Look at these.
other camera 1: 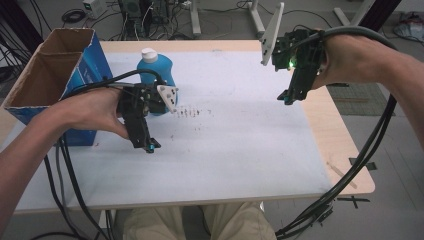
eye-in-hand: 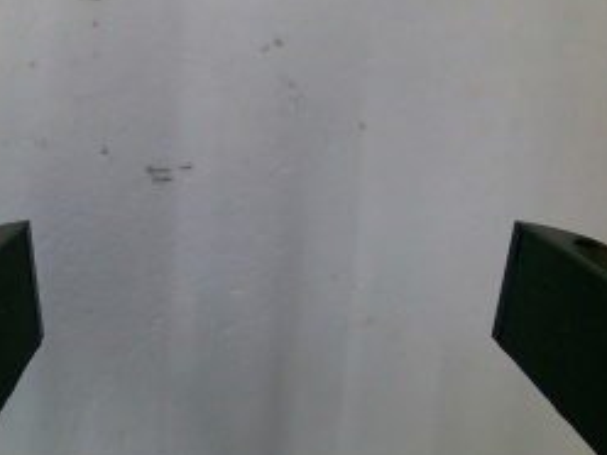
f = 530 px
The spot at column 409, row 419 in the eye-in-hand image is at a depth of 203 millimeters.
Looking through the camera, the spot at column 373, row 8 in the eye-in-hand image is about 189 millimeters away.
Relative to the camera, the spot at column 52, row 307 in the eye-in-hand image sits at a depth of 184 millimeters.
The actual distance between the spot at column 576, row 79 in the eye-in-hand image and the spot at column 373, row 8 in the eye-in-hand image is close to 74 millimeters.
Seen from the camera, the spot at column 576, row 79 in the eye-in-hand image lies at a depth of 200 millimeters.
